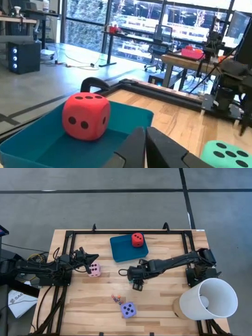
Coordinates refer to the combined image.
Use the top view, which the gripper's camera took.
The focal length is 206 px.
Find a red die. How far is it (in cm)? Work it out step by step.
Pixel: (87, 115)
Opposite edges: (79, 139), (91, 93)
Size in pixels = √((91 − 79)² + (139 − 93)²) = 48 px
Physical size ≈ 10.0 cm
Distance from the camera = focal length × physical size / size in pixels = 206 × 10.0 / 48 = 42.9 cm
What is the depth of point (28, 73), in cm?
344.8
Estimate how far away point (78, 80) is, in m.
3.557
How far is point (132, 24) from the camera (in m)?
4.517
